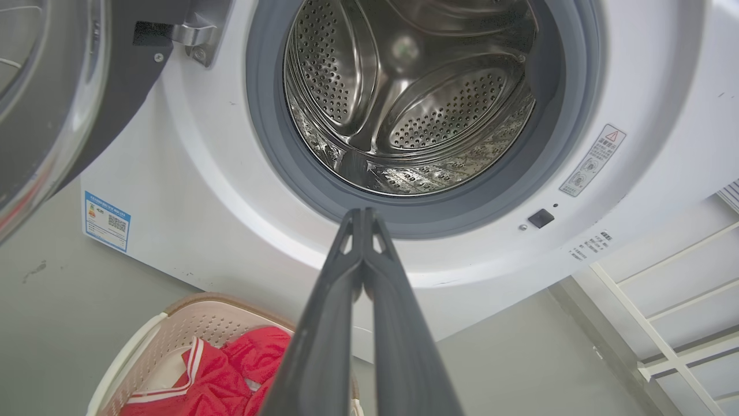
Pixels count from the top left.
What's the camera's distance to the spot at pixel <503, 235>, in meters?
I'd say 0.37 meters.

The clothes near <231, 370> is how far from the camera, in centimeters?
Roughly 40 centimeters.

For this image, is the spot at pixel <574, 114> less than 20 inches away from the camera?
yes

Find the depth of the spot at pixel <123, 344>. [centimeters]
42 centimeters.

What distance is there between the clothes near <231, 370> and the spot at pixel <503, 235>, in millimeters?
418 millimeters

